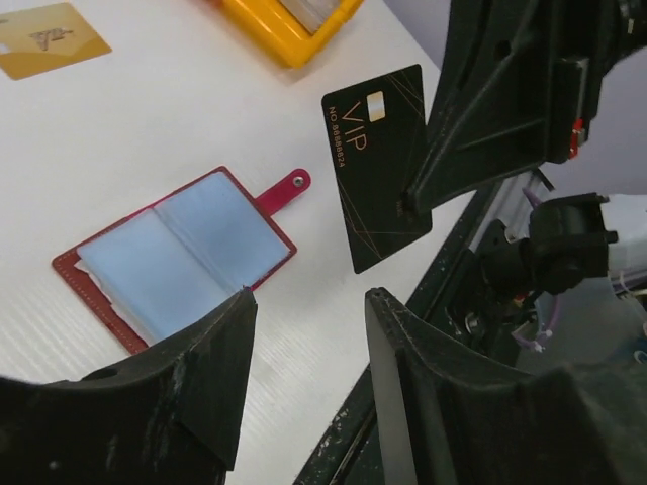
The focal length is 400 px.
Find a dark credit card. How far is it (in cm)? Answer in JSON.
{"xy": [376, 115], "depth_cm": 16.8}
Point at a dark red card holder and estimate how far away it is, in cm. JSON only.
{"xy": [295, 184], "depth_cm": 36.5}
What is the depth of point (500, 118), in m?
0.198
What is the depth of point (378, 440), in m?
0.339
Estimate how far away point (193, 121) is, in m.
0.359
